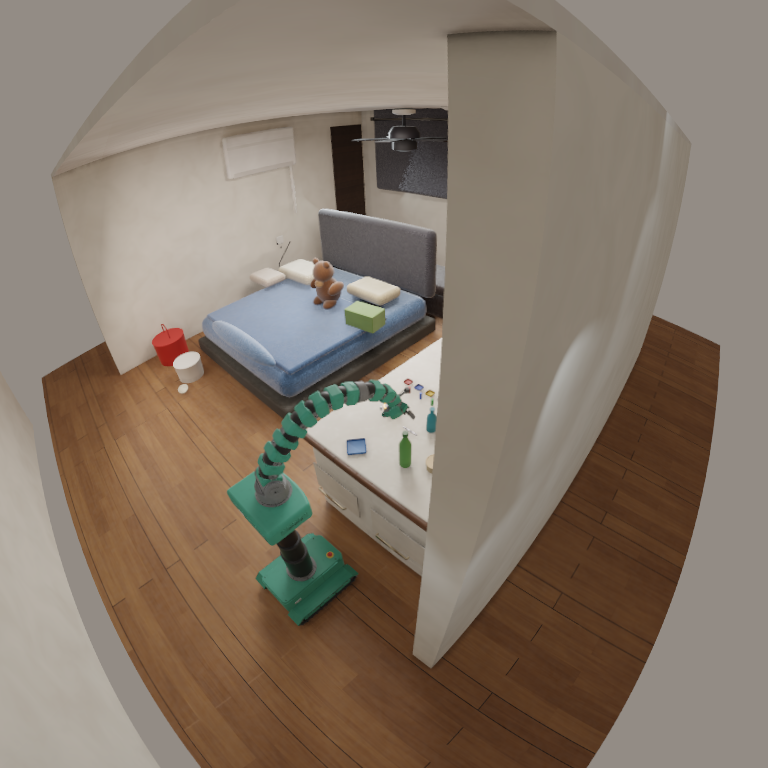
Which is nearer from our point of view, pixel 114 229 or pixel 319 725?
pixel 319 725

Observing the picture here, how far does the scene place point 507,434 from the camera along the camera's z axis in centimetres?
67.6

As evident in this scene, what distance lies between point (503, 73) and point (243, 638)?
9.388ft

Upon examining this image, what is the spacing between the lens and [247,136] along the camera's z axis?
13.924ft

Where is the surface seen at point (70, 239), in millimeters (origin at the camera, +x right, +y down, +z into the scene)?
(-3520, -1623, 3288)

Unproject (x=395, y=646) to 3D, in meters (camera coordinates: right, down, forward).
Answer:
(0.071, 1.614, 2.081)

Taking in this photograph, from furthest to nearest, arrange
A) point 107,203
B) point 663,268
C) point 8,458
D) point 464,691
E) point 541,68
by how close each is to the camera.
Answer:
point 107,203 > point 663,268 > point 8,458 > point 464,691 > point 541,68

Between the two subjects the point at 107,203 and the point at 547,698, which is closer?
the point at 547,698

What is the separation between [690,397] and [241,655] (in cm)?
507.2

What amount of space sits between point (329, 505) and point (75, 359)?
4.92m

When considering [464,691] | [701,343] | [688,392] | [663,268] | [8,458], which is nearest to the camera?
[464,691]

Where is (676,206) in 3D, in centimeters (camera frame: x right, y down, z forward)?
(251.3, -152.5, 253.3)

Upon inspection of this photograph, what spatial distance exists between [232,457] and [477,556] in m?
2.85

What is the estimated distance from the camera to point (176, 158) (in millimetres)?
3819

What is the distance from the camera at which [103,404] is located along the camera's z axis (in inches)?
157.20

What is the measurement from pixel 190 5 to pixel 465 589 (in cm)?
149.3

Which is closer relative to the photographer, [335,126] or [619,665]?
[619,665]

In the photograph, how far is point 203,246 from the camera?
4663 mm

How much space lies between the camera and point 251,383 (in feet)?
12.88

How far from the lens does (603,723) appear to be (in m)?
1.50

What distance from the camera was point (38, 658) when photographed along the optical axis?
1.15m

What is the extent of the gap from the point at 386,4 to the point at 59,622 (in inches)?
126.00

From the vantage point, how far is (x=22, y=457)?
2778mm
